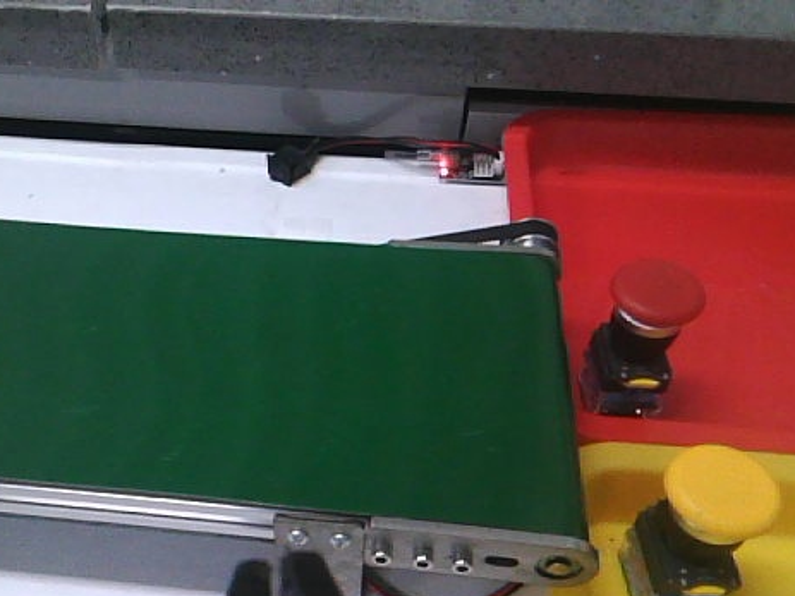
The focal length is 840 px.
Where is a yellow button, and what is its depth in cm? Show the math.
Location: (722, 497)
Edges: (700, 447), (745, 538)
Size in pixels = √((745 − 700)² + (538 − 447)²) = 102 px
True size ≈ 3.4 cm
Depth = focal length × true size / size in pixels = 840 × 3.4 / 102 = 28.0 cm
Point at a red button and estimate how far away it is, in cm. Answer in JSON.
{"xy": [658, 292], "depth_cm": 35.0}
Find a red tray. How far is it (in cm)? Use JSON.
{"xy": [718, 196], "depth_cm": 50.5}
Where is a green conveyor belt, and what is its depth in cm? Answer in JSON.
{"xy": [275, 373], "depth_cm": 34.0}
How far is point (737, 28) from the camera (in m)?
0.448
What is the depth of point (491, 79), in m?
0.483
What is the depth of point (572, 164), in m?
0.516
